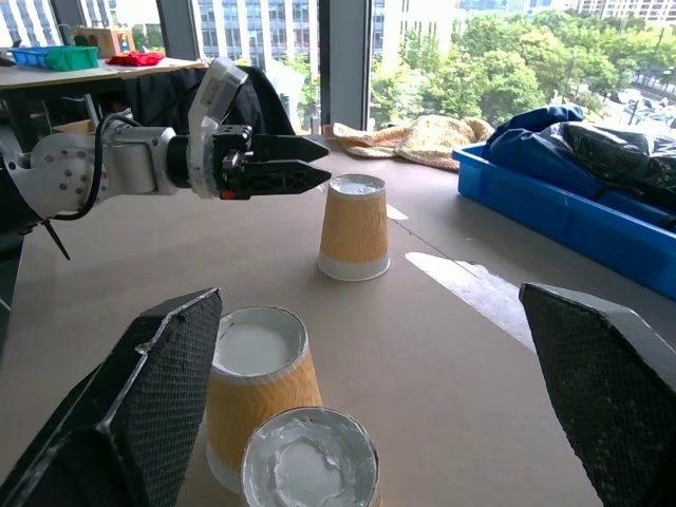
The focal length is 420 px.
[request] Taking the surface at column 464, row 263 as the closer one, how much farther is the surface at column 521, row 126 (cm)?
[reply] 8.6 centimeters
